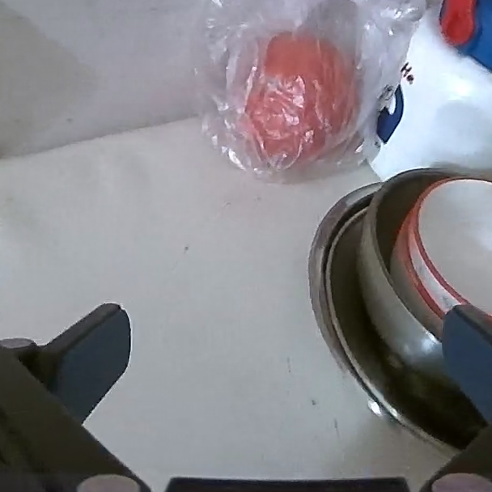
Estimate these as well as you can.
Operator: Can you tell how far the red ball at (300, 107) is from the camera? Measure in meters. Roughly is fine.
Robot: It's 0.31 meters away.
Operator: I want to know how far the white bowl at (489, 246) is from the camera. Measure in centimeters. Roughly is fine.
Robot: That's 26 centimeters.
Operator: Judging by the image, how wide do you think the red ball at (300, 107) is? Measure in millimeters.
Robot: roughly 56 millimeters
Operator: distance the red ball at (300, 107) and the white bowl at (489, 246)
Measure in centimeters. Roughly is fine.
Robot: Straight line: 12 centimeters.
